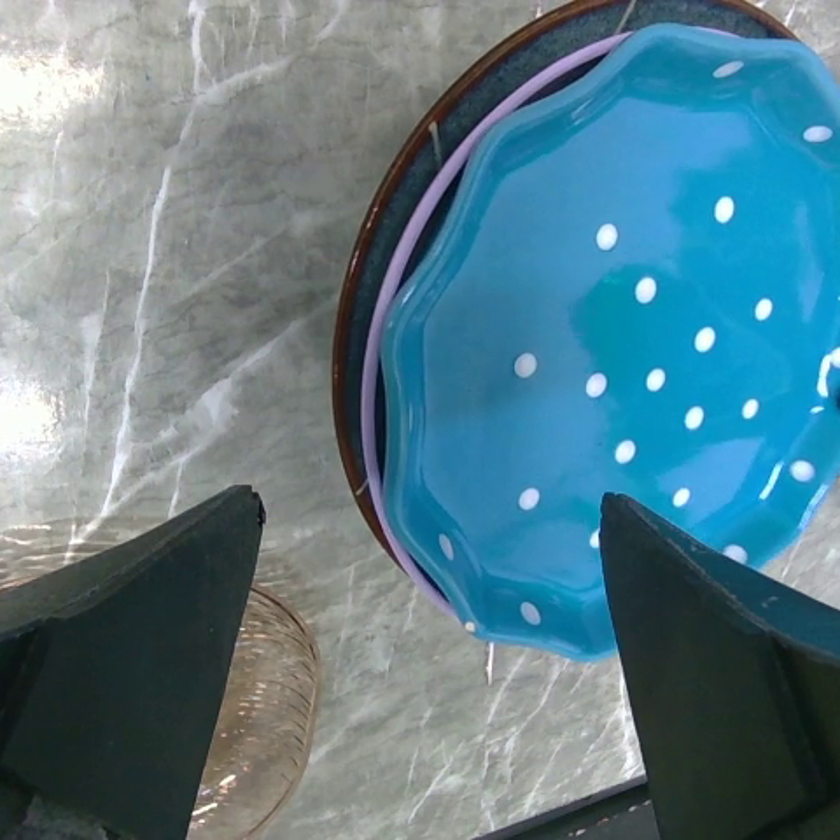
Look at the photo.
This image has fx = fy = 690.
<question>Is the teal plate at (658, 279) right of the gripper or left of it?</question>
<answer>right</answer>
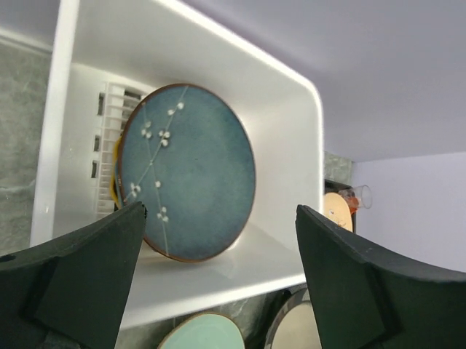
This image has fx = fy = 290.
<question>Is the dark teal plate at (186, 160) right of the gripper or left of it?</question>
<answer>left</answer>
